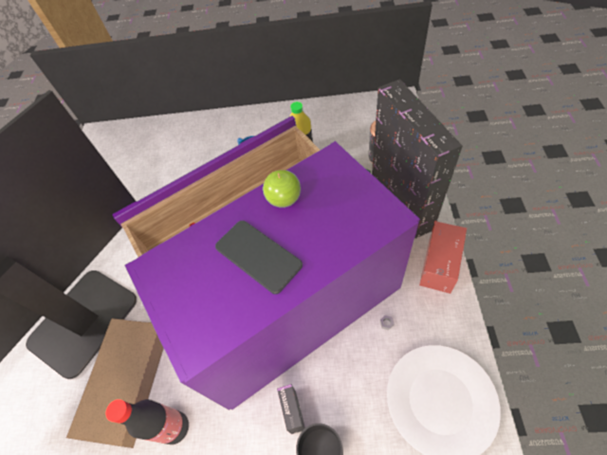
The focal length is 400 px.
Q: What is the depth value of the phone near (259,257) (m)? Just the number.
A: 0.643
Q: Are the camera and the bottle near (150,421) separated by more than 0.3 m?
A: yes
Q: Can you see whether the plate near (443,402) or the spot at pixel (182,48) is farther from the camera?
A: spot at pixel (182,48)
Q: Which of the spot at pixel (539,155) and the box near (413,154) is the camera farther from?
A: spot at pixel (539,155)
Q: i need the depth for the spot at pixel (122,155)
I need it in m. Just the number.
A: 1.190
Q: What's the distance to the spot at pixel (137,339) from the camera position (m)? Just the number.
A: 0.825
